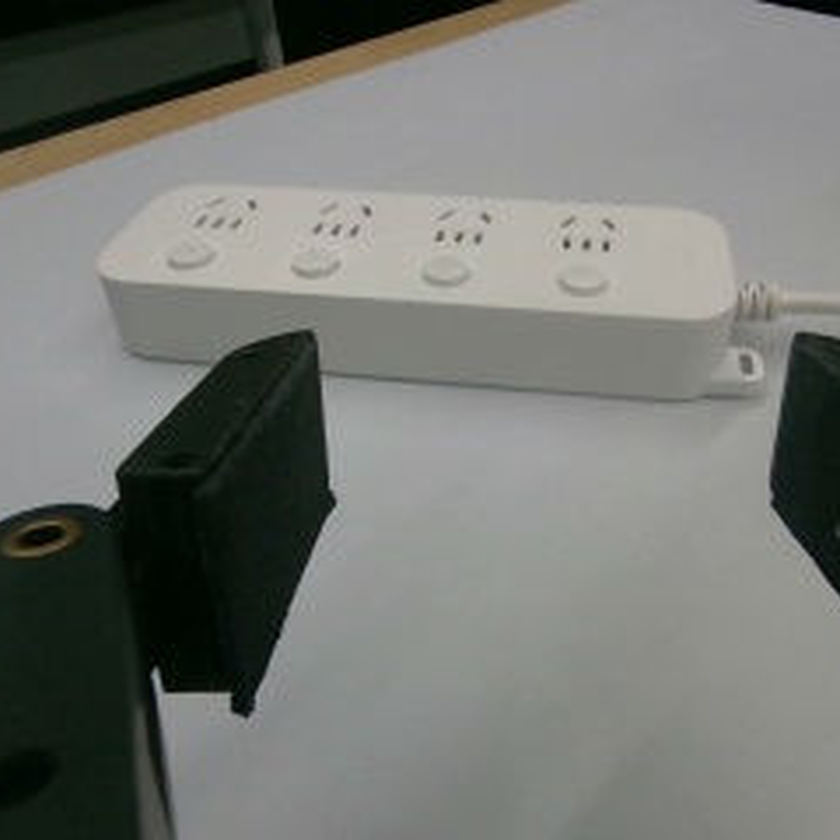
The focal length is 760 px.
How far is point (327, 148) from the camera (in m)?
0.375
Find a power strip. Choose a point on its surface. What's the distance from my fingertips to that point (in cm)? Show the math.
Where the fingertips would meet: pixel (534, 387), depth ≈ 10.8 cm
Power strip: pixel (540, 295), depth ≈ 22.5 cm
Forward = object depth - fingertip depth = 22.5 - 10.8 = 11.7 cm
Right of the fingertips ≈ 0.7 cm
Down from the fingertips ≈ -3.2 cm
Distance = √(forward² + right² + down²) = √(11.7² + 0.7² + (-3.2)²) = 12.1 cm
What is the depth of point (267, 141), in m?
0.382
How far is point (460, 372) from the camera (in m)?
0.239
